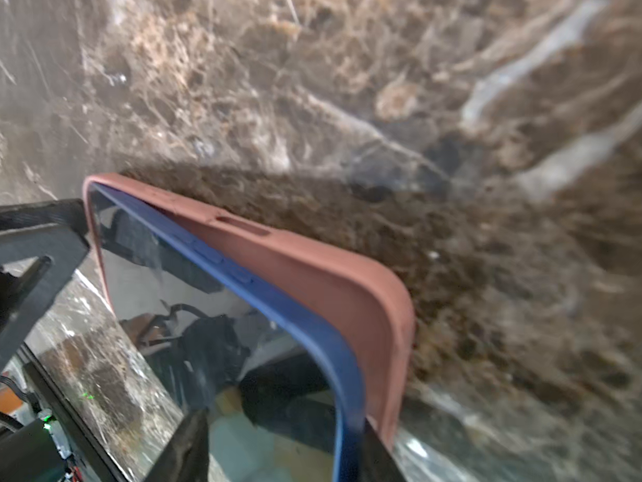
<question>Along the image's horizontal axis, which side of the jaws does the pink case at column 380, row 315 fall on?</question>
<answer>right</answer>
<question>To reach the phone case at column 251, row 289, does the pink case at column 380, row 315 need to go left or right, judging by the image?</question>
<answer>left</answer>
